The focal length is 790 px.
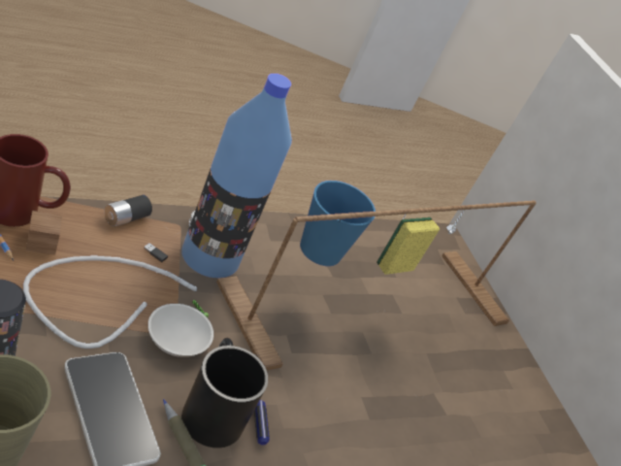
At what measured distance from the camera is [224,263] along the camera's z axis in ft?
3.66

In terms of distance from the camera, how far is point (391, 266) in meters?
1.10

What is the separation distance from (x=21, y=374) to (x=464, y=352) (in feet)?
2.18

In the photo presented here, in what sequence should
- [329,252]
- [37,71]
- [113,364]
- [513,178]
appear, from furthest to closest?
[37,71]
[513,178]
[329,252]
[113,364]

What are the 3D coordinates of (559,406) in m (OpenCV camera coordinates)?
(0.377, 0.263, 1.194)

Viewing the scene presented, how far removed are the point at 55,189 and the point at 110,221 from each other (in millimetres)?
1324

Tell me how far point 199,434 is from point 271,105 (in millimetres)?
405

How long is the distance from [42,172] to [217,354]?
34.7cm

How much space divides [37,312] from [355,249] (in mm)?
531

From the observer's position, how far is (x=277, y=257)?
100.3cm

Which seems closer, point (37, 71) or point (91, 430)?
point (91, 430)

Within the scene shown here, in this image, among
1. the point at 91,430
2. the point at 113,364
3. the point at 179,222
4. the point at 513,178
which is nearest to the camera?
the point at 91,430

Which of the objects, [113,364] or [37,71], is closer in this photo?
[113,364]

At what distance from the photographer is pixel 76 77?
2819mm

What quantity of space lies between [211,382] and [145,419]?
9.2cm

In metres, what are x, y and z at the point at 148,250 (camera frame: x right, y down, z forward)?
(-0.229, 0.025, 1.117)

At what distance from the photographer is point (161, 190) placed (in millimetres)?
2530

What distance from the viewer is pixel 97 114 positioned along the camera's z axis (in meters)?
2.71

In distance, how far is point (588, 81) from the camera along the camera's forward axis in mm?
1184

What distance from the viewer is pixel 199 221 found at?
1.09 m

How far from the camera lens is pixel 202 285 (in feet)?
3.64

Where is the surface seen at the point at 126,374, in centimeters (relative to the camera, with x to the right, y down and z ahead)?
(-22.1, 17.0, 94.6)

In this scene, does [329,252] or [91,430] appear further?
[329,252]
